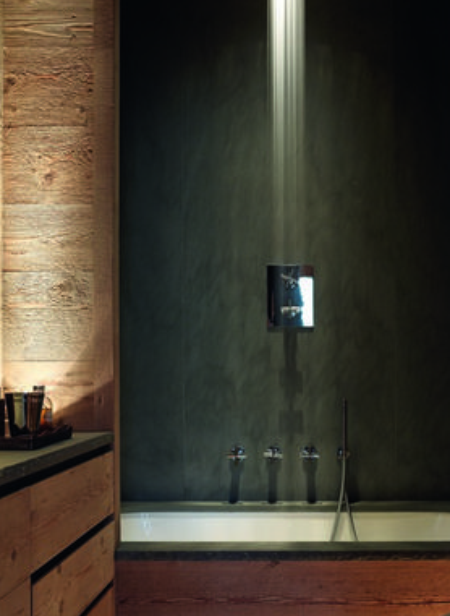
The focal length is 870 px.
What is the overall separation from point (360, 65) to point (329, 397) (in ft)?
4.50

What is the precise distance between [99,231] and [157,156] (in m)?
1.03

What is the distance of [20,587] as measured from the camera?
1695 mm

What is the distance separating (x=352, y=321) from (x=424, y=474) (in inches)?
26.6

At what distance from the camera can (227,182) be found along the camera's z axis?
3.57 m

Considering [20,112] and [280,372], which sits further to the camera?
[280,372]

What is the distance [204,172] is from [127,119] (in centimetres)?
39

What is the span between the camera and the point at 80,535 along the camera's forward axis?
2.19 m

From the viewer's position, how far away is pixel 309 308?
11.4ft

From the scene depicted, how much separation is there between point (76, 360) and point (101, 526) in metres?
0.51

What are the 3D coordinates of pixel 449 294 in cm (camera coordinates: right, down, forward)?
(91, -6, 351)

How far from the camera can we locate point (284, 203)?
3569 millimetres

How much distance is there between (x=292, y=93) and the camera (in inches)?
139

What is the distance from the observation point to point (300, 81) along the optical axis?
3.54 m

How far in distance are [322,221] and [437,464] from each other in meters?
1.09

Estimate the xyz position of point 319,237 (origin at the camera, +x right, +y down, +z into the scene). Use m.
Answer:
(0.39, -0.29, 3.56)

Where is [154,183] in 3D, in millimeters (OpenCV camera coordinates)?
(-289, -510, 3587)

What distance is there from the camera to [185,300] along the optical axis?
11.7 feet

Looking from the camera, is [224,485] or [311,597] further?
[224,485]

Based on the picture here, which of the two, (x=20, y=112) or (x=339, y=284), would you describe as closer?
(x=20, y=112)

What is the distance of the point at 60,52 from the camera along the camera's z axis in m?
2.67
